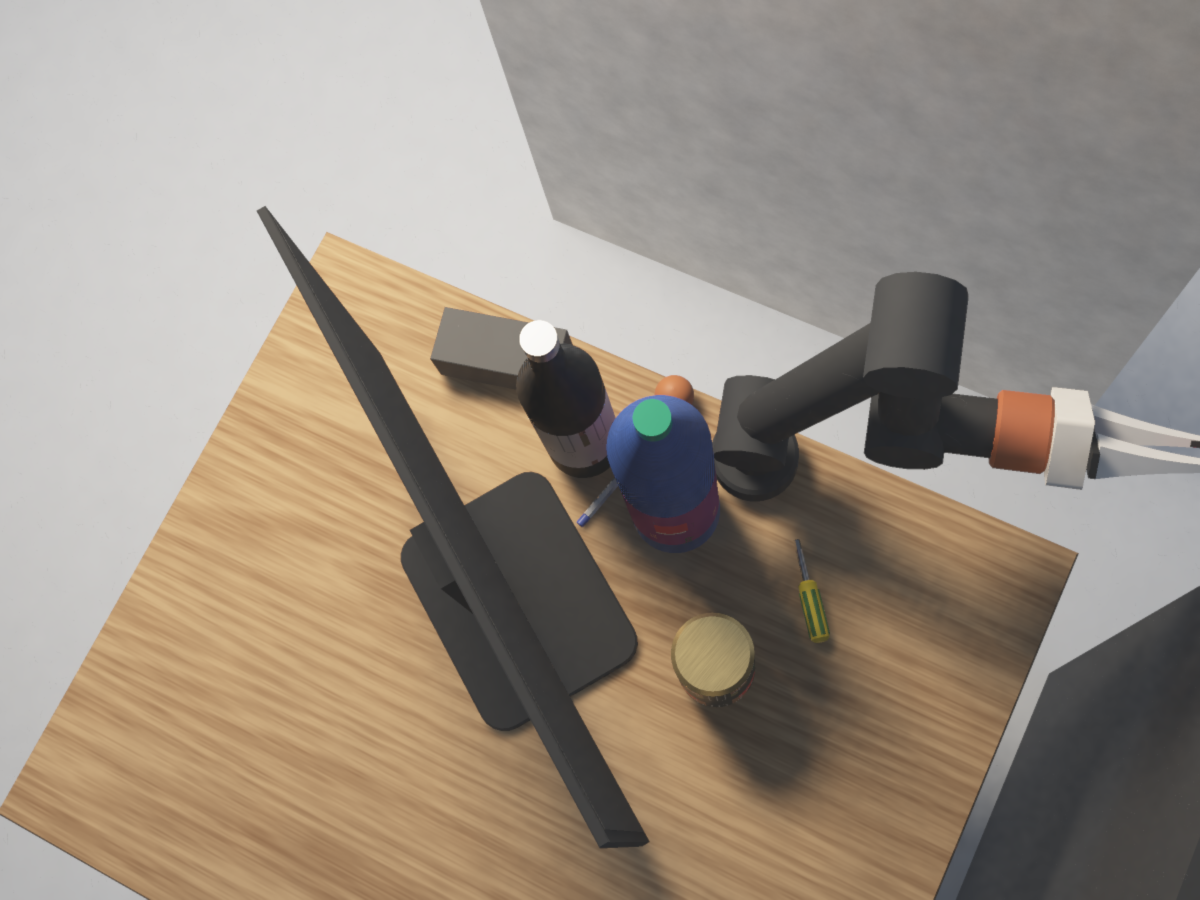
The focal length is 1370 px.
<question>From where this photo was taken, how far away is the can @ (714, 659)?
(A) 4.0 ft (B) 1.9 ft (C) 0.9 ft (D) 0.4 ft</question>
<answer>(A) 4.0 ft</answer>
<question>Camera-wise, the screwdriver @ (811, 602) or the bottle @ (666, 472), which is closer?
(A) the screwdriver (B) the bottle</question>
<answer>(B) the bottle</answer>
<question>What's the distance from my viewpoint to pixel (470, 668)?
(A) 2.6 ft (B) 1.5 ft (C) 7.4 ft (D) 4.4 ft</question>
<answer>(D) 4.4 ft</answer>
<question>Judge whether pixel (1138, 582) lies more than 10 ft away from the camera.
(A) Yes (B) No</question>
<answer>(B) No</answer>
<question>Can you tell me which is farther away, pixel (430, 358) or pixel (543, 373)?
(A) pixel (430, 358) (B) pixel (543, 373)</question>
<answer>(A) pixel (430, 358)</answer>
